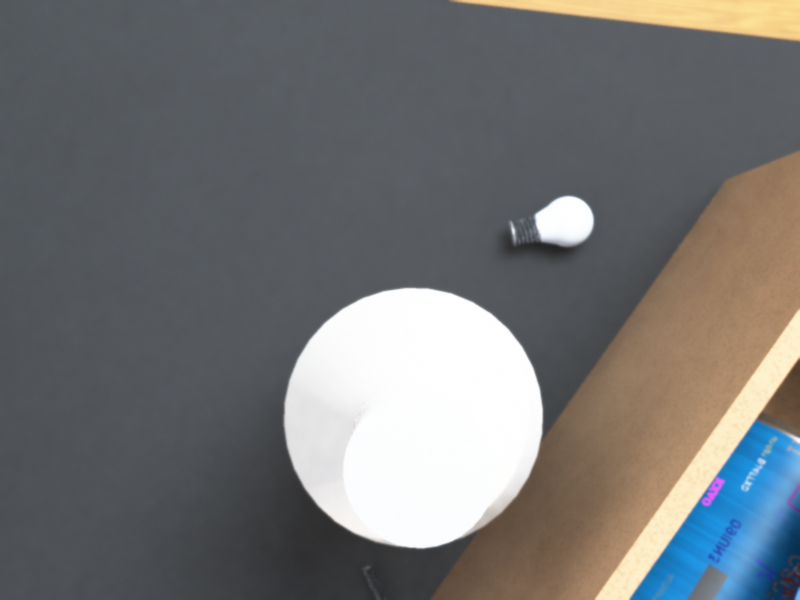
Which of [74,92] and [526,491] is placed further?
[74,92]

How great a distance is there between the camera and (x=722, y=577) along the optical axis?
427mm

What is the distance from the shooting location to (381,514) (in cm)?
23.2

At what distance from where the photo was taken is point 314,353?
13.37 inches

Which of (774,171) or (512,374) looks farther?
(774,171)

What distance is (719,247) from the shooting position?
455 millimetres

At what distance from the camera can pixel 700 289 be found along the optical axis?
17.23 inches

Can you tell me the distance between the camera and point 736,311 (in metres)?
0.371

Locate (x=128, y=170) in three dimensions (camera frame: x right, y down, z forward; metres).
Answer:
(-0.123, -0.059, 0.534)

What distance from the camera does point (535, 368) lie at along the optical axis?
534mm

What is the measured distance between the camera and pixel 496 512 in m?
0.344

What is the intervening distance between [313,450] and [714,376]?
4.70 inches

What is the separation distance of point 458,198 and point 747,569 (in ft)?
0.672

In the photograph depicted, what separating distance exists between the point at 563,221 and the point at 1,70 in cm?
26.2

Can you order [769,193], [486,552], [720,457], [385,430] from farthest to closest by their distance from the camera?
1. [486,552]
2. [769,193]
3. [720,457]
4. [385,430]

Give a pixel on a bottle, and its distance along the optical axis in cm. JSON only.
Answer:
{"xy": [415, 435], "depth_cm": 23.3}

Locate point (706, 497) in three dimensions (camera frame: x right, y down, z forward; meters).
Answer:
(0.115, 0.074, 0.442)

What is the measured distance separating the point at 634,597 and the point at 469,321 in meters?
0.162
